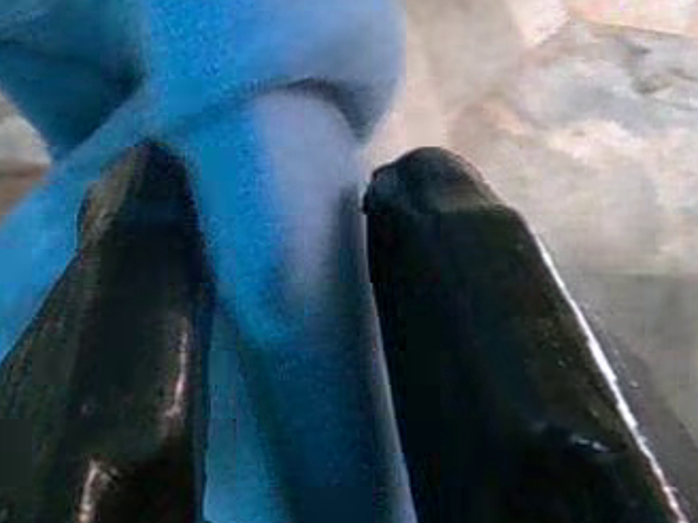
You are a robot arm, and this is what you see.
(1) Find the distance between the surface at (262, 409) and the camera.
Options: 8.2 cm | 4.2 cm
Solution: 8.2 cm
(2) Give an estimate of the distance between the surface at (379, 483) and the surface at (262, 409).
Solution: 1.3 cm
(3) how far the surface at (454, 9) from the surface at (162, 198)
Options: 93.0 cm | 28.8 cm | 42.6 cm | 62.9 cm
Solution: 93.0 cm
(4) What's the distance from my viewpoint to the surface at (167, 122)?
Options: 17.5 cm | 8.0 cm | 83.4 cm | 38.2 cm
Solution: 8.0 cm
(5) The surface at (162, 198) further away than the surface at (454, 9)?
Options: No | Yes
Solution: No
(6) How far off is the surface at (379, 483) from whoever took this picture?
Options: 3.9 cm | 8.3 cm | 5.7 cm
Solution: 8.3 cm
